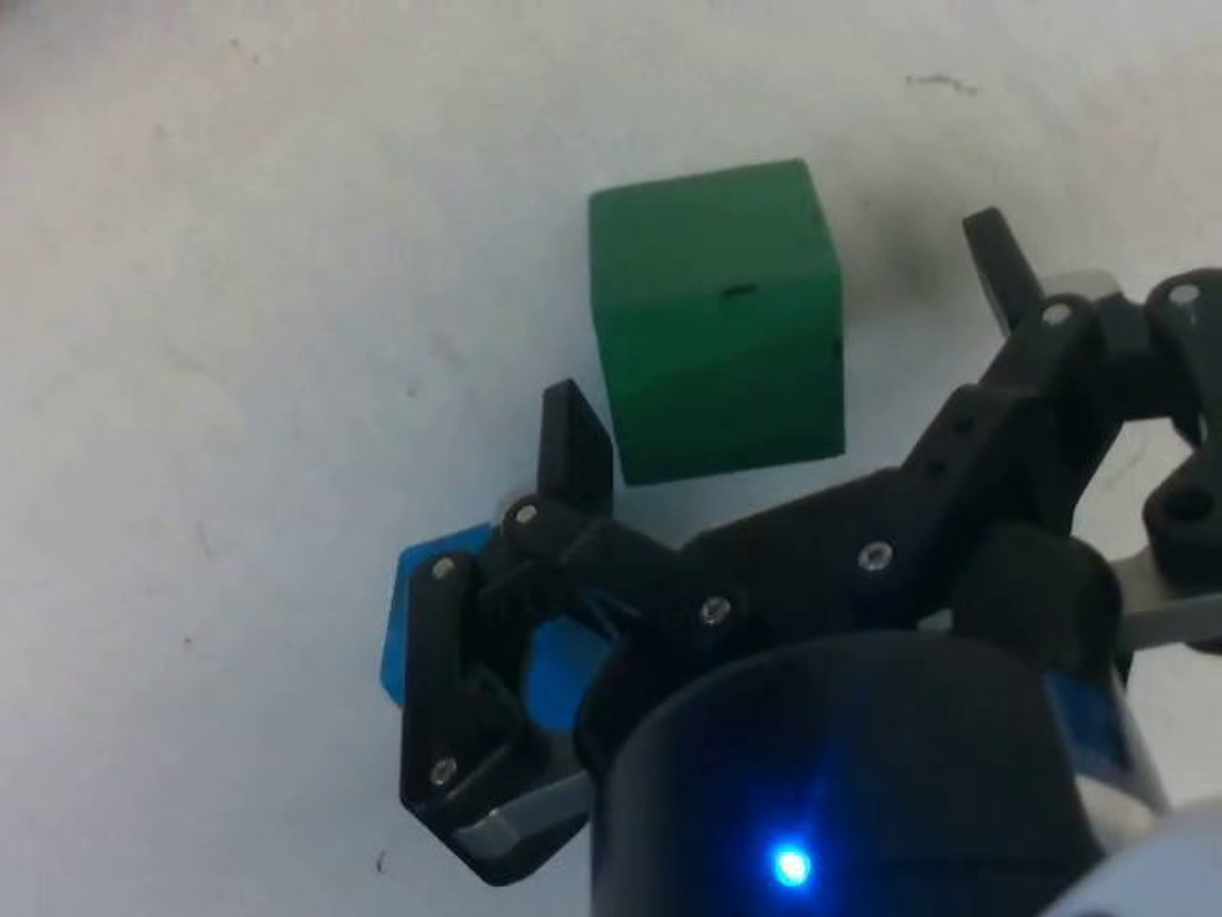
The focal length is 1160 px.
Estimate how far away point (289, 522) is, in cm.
32.9
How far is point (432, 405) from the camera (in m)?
0.30
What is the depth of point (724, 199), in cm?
25.2
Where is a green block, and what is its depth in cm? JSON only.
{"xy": [716, 316], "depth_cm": 22.9}
